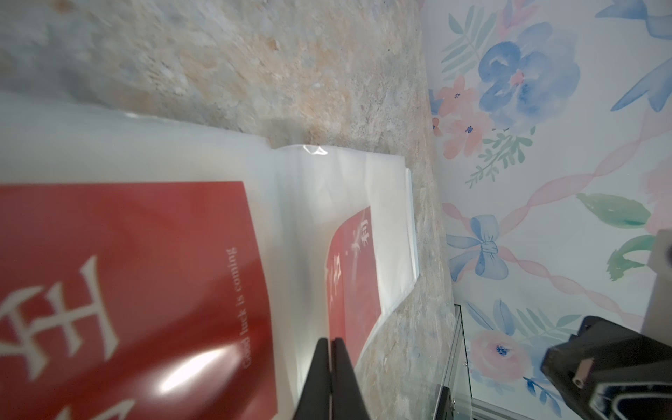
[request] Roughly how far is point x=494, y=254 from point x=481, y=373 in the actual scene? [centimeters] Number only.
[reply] 32.4
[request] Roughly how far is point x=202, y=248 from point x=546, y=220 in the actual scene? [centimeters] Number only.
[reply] 58.1
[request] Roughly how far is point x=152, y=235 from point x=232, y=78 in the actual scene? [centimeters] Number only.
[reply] 9.1
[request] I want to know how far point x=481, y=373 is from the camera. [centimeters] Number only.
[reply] 61.1
